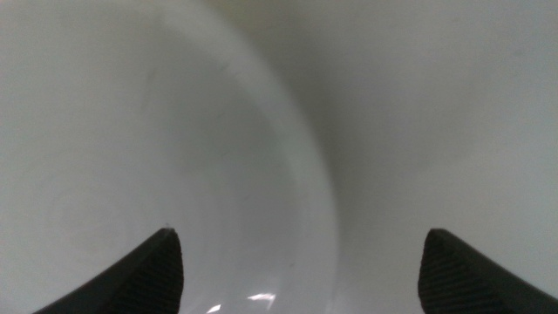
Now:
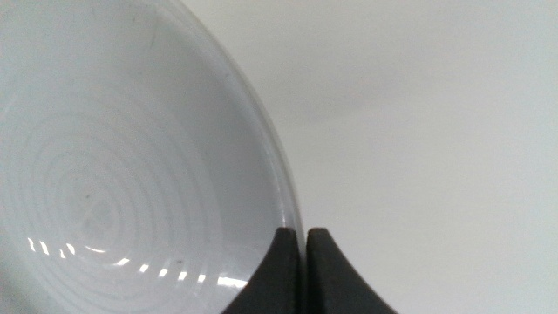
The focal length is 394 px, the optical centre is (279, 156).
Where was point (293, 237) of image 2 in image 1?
on the gripper
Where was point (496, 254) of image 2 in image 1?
out of view
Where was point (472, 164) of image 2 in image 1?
out of view
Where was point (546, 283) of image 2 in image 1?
out of view
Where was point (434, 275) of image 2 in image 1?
out of view
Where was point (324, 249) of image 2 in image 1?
on the gripper
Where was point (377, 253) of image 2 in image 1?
out of view
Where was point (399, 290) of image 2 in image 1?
out of view
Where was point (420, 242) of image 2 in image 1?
out of view
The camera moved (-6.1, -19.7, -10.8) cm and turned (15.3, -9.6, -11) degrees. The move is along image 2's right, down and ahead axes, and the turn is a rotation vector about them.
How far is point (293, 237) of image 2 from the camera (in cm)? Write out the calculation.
Same point in image 1: it moves with the camera, so can't triangulate
Depth ~ 11.0 cm
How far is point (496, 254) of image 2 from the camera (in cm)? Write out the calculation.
Same point in image 1: out of view, so can't triangulate
Depth ~ 22.4 cm
